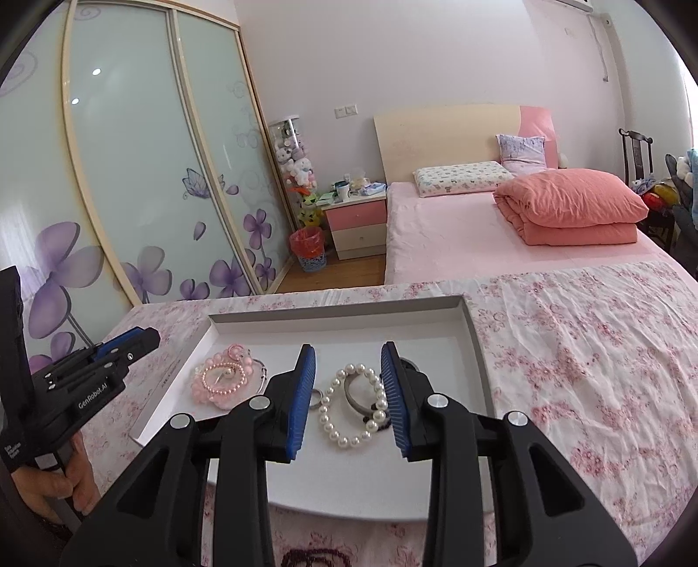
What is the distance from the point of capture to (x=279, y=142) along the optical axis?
1833 millimetres

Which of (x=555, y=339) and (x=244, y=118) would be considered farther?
(x=244, y=118)

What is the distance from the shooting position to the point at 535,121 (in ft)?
4.76

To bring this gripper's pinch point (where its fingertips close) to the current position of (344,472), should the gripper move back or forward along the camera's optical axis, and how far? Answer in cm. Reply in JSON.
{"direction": "forward", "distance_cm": 3.7}

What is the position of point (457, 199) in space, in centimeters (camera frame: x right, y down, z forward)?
(62.7, -47.9, 141.4)

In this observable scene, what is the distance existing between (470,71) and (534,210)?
1.51 metres

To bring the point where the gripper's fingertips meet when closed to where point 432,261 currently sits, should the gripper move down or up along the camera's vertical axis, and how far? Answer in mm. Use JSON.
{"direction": "up", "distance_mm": 116}

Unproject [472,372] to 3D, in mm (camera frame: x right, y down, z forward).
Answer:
(107, 77, 206)

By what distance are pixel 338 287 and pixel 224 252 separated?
2.540ft

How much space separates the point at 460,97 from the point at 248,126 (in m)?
1.64

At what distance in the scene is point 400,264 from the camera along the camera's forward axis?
1017mm

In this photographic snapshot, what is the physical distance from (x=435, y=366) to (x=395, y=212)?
1349 millimetres

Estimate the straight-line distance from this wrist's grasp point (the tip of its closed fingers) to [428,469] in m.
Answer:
0.12

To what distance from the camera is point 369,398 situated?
0.22 m

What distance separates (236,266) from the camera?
1.57 meters

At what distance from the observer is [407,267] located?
0.99 meters

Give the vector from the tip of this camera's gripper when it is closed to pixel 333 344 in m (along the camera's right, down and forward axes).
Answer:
(-0.017, 0.030, 0.157)

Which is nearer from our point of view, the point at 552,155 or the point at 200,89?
the point at 200,89

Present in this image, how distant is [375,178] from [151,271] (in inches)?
68.47

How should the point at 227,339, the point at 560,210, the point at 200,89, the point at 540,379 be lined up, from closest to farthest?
the point at 540,379 → the point at 227,339 → the point at 560,210 → the point at 200,89

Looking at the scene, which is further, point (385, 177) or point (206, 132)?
point (385, 177)

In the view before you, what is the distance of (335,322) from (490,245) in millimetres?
916

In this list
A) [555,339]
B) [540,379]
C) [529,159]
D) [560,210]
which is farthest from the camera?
[529,159]

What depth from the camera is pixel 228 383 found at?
260mm

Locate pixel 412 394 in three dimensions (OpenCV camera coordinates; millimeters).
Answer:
(21, 37, 82)

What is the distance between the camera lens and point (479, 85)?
1.47 metres

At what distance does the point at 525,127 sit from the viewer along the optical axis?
4.924 ft
